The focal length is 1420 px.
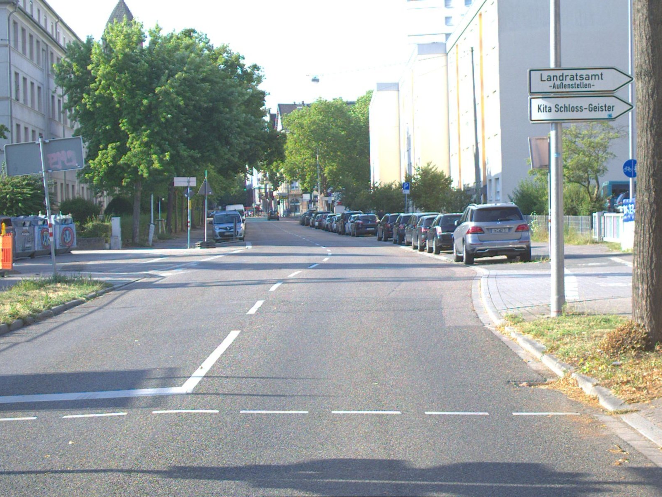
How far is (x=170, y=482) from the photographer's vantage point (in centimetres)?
819

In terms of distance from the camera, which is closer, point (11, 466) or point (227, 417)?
point (11, 466)

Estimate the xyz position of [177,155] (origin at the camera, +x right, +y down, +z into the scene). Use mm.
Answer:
(-7216, -4363, 66714)

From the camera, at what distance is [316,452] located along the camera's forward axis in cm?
922

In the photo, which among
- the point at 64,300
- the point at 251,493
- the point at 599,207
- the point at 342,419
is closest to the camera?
the point at 251,493

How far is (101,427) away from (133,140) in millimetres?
59089

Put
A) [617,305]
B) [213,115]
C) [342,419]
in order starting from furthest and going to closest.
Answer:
1. [213,115]
2. [617,305]
3. [342,419]

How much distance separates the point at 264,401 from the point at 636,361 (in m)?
3.38

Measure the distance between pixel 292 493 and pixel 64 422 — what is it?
11.0 ft

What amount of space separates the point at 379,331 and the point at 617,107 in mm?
4397

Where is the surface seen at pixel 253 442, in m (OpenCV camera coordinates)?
(-0.53, 1.30, 9.63)

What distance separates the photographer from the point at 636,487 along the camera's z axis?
8.08 metres

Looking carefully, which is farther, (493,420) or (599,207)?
(599,207)

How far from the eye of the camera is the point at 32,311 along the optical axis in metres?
21.9

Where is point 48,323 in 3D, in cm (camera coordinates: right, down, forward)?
(-424, 112, 2131)

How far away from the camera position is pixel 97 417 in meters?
11.0

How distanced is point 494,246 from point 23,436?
31.2 meters

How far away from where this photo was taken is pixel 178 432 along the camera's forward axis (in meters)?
9.95

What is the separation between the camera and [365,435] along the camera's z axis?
9.89 meters

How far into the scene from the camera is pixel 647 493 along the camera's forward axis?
7783 millimetres

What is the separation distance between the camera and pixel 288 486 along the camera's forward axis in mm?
8074

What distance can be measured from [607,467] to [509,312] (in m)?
11.2

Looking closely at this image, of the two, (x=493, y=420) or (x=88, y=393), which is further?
(x=88, y=393)
